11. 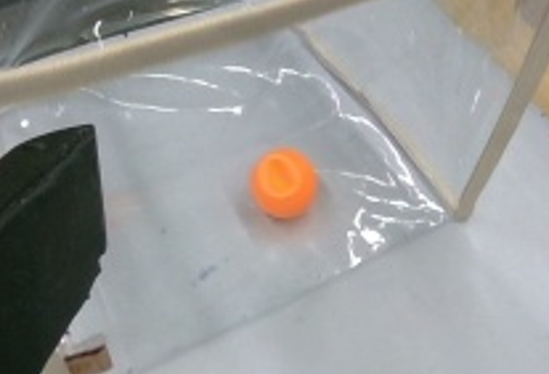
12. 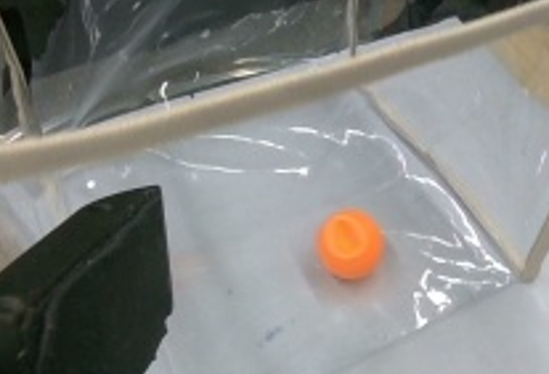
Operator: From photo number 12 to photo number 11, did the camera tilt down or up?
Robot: Down.
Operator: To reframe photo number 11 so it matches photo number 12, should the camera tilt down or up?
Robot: Up.
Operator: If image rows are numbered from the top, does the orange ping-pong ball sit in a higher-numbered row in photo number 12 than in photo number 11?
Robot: Yes.
